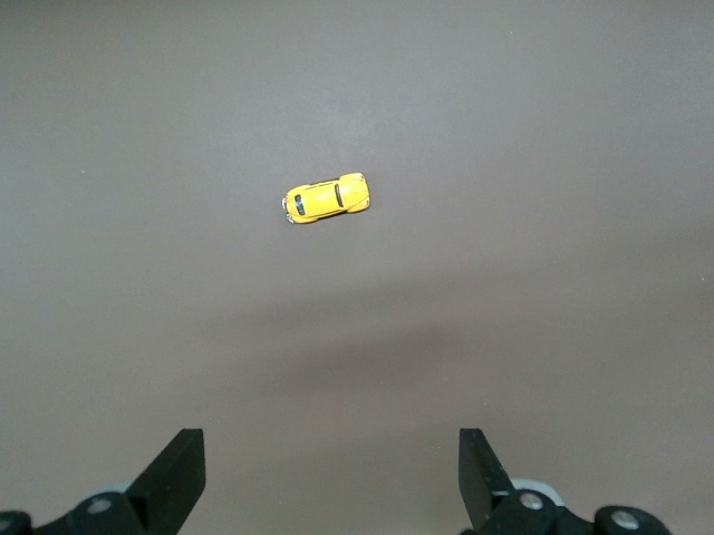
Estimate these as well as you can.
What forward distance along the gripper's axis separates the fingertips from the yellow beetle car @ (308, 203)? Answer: Looks like 385mm.
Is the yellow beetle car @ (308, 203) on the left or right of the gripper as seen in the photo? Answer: That's left.
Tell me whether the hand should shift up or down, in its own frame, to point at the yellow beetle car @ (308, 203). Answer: The gripper should go up.
